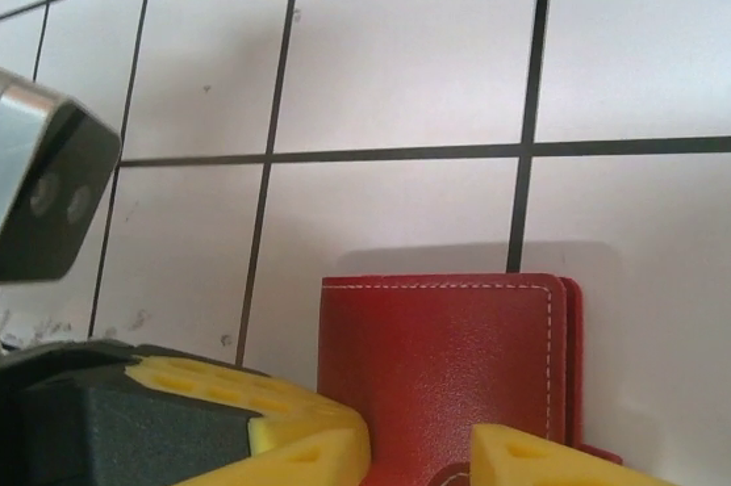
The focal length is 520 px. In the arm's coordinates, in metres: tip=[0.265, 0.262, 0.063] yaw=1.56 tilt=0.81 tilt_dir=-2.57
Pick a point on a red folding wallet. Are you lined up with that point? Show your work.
Red folding wallet: at (434, 355)
Where the gripper would land if it went straight down: (491, 428)
Offset right in the image ≈ -0.014 m
Offset up in the image ≈ 0.017 m
Image right, in the arm's axes = (cos(yaw), sin(yaw)) = (cos(1.56), sin(1.56)) = (0.011, 1.000)
Image up, in the arm's axes = (-sin(yaw), cos(yaw)) = (-1.000, 0.011)
Move = offset right · image right + offset up · image up = -0.014 · (0.011, 1.000) + 0.017 · (-1.000, 0.011) = (-0.017, -0.014) m
Target = tip + move = (0.265, 0.262) + (-0.017, -0.014) = (0.248, 0.248) m
Length of the move = √((-0.017)² + (-0.014)²) = 0.022 m
Lined up (within 0.02 m)? 0.022 ≥ 0.02, so no
